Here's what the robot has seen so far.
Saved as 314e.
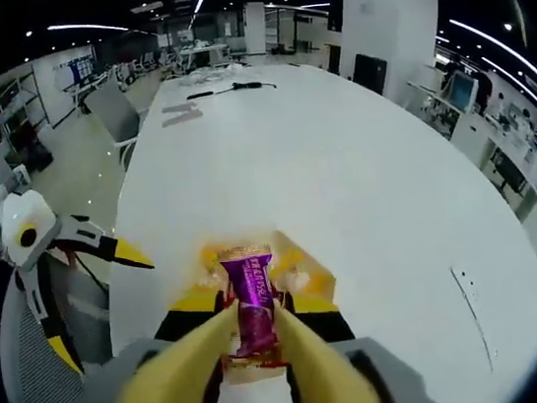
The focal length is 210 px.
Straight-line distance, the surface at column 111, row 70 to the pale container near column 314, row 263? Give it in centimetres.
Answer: Estimated: 674.9 cm.
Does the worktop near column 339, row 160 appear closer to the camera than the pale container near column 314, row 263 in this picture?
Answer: No
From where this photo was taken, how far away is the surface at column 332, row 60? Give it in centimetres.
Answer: It's roughly 272.2 cm from the lens.
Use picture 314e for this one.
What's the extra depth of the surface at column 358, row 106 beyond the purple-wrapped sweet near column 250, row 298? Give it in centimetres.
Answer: Something like 63.4 cm.
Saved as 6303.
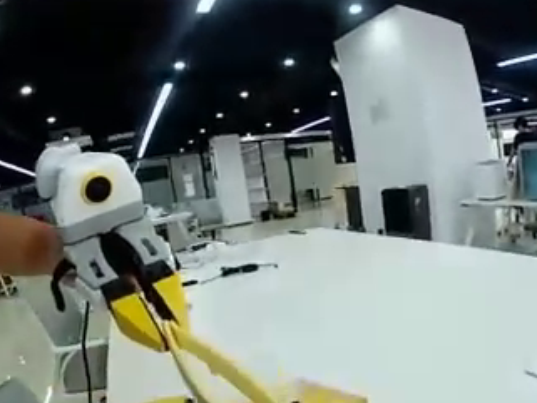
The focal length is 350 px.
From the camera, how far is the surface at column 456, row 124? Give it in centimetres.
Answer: Estimated at 290.0 cm.
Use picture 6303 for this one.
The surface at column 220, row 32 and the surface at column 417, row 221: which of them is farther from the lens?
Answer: The surface at column 220, row 32 is the farther one.
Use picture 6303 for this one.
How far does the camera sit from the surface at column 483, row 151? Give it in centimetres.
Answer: 304.9 cm from the camera.
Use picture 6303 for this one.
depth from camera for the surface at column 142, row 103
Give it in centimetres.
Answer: The camera is 481.3 cm from the surface at column 142, row 103.
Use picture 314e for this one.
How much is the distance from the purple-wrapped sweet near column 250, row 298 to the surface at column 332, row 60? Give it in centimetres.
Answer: roughly 367.8 cm
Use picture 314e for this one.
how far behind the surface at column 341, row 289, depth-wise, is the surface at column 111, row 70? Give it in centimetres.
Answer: I'd say 342.6 cm.
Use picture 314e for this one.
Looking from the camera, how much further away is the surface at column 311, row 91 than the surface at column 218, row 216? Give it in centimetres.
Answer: by 49.5 cm
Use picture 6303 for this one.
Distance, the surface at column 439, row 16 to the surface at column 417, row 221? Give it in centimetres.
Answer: Around 229.2 cm, point to point.
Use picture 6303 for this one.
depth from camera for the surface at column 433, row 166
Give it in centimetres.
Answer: Looks like 275.0 cm.
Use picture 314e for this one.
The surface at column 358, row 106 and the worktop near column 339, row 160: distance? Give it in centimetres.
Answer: 47.3 cm or so.
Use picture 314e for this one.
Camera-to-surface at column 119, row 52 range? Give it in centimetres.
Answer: 382.3 cm.
